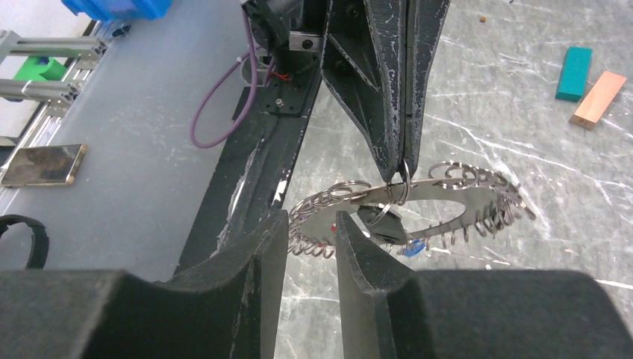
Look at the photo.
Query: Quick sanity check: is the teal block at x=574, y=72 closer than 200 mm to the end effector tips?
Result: no
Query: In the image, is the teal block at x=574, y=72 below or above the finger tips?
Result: above
